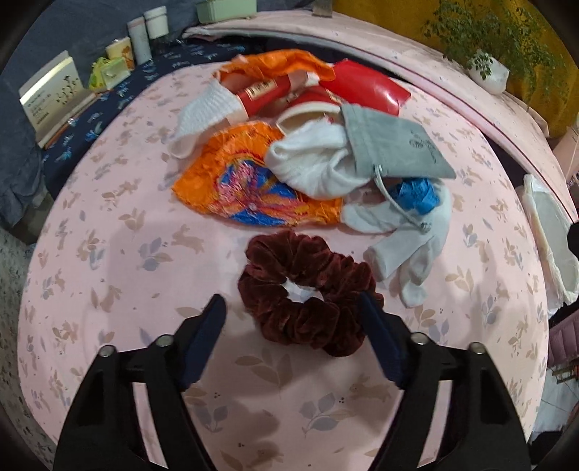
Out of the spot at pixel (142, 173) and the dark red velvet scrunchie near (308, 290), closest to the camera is the dark red velvet scrunchie near (308, 290).
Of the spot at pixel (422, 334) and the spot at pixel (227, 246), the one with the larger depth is the spot at pixel (227, 246).
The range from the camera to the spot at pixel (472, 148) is 23.6cm.
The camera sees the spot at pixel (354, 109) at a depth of 15.1cm.
